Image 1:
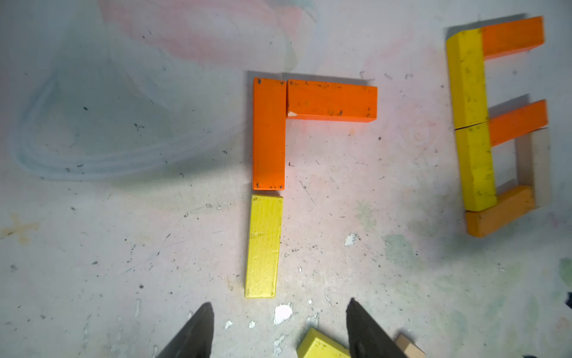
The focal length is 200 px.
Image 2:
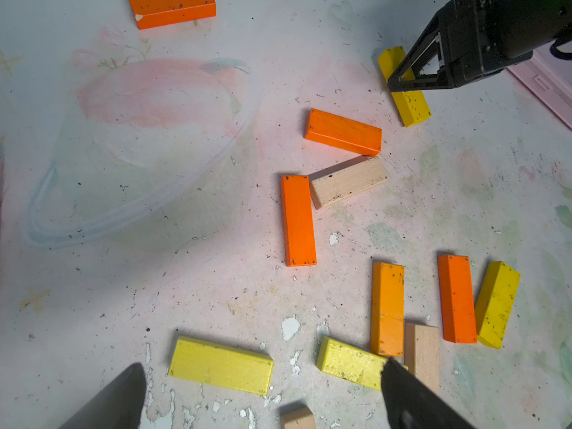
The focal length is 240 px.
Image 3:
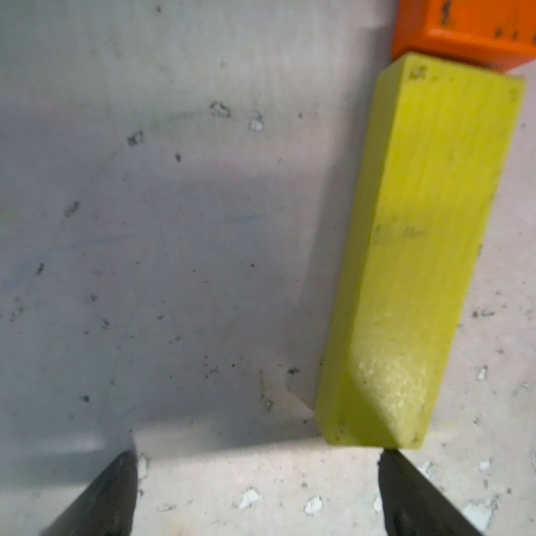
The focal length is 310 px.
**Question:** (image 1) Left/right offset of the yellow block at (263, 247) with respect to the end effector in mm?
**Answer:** I'd say 15 millimeters left.

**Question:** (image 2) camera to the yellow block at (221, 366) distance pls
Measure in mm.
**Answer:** Its depth is about 212 millimeters.

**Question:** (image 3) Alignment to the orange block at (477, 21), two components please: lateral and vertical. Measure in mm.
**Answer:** Jog 44 millimeters right and 103 millimeters up.

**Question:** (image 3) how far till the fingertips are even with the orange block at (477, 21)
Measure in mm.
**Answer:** About 15 millimeters.

